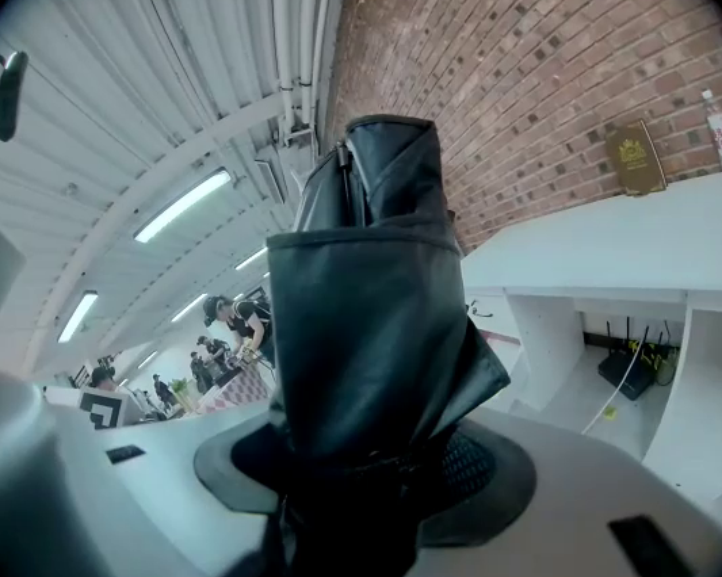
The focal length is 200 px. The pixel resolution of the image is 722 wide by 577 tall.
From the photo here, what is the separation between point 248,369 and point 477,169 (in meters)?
2.459

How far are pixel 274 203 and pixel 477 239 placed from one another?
3.706 m

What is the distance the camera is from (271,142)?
7.350ft

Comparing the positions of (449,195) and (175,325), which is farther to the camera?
(175,325)

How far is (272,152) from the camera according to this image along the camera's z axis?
2197 mm

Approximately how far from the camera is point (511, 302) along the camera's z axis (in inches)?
24.02

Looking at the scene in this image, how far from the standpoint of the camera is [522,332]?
624mm

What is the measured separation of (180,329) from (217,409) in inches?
170.67

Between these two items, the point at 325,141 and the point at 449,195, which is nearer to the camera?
the point at 449,195

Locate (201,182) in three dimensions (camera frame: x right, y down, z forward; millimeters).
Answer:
(-1605, -1086, 1629)

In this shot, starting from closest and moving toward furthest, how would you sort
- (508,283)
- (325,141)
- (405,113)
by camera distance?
(508,283) → (405,113) → (325,141)

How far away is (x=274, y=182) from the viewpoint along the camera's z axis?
102.97 inches

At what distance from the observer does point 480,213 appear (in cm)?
113.5

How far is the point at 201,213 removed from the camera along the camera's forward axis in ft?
8.431

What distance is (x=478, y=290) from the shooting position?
28.42 inches

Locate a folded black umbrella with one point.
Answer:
(373,312)

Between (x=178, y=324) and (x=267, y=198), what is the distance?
3783 mm

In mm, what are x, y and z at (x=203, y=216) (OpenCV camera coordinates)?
(-2465, -1160, 2671)
